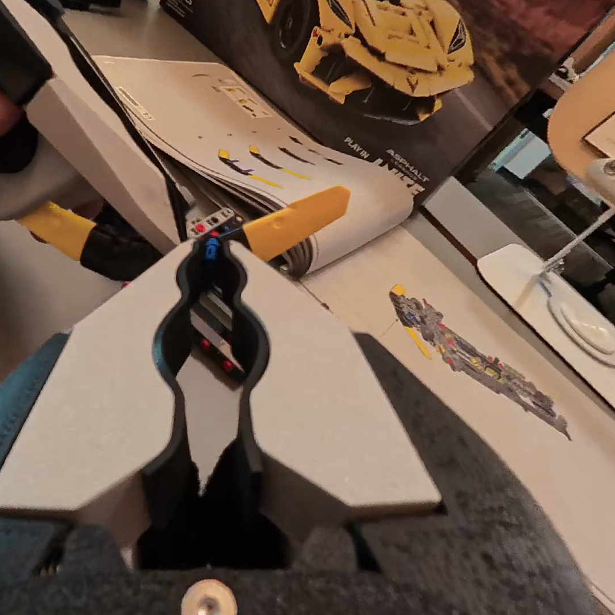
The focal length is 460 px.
The picture puts the spot at pixel (x=112, y=141) at a depth of 13.0 cm.
The picture puts the spot at pixel (x=268, y=199) at a depth of 29.9 cm.
The picture puts the spot at pixel (x=150, y=293) at a depth of 10.2 cm.
The picture puts the spot at pixel (x=159, y=39) at a depth of 45.2 cm.
The picture puts the spot at pixel (x=330, y=233) at a depth of 31.9 cm.
The picture puts the spot at pixel (x=54, y=79) at a depth of 11.8 cm.
